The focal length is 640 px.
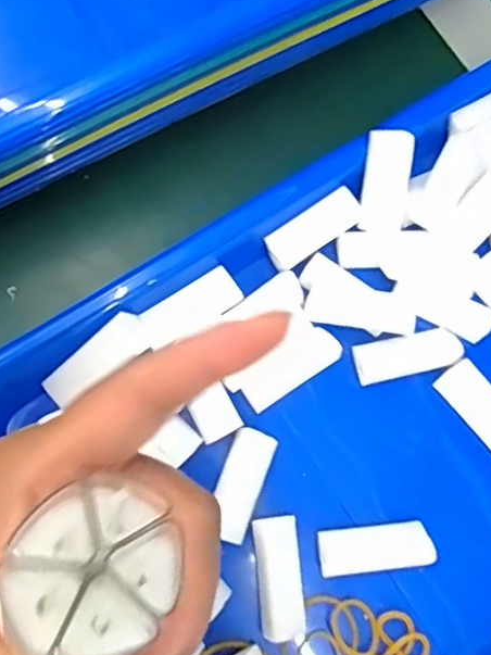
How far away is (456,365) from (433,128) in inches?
4.47

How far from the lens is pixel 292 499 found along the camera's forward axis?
273 mm

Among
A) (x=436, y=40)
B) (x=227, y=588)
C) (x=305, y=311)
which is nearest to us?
(x=227, y=588)

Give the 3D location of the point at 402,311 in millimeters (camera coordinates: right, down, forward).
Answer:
(73, -8, 293)

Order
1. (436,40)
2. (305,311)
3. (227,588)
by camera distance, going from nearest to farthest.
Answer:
1. (227,588)
2. (305,311)
3. (436,40)

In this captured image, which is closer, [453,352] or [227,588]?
[227,588]

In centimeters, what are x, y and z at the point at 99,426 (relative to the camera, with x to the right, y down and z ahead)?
(-3.6, 2.5, 16.0)

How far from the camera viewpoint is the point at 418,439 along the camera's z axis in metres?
0.284

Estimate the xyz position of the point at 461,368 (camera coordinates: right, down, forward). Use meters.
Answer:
(0.097, 0.018, 0.283)

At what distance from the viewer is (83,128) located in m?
0.256

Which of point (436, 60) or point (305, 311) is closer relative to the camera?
point (305, 311)

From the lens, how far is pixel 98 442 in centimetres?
16.0

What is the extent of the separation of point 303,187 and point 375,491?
0.137 m

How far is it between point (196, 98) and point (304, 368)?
0.128m

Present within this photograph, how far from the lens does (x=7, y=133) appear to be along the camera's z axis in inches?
9.42

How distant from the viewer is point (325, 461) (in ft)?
0.919

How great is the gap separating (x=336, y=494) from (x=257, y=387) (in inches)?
2.27

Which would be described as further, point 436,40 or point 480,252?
point 436,40

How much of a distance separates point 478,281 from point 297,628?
0.171 m

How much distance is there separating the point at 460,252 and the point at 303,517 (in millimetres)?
141

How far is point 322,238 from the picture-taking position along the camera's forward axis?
0.290m

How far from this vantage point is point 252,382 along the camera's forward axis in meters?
0.280

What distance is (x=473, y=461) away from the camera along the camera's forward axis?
0.926ft
